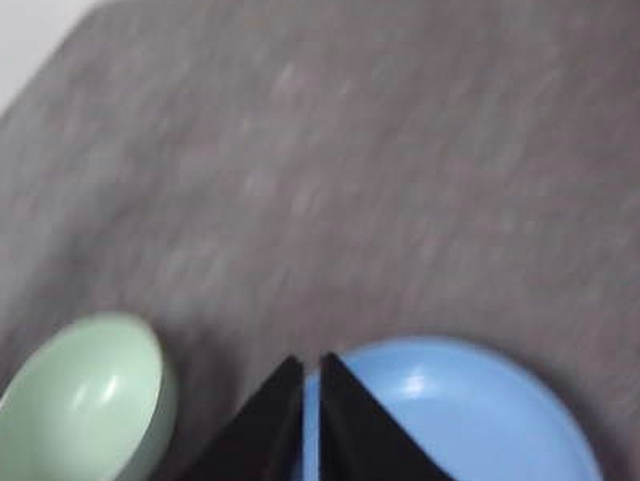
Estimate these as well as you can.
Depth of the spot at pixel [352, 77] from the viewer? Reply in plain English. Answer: 64.5 cm or so.
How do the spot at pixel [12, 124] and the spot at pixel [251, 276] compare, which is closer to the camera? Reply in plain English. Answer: The spot at pixel [251, 276] is closer to the camera.
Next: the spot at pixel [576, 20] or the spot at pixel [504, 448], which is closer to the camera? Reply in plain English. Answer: The spot at pixel [504, 448] is closer.
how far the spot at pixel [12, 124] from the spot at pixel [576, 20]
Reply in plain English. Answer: 65.8 cm or so.
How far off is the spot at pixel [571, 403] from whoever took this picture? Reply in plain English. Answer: I'd estimate 39.3 cm.
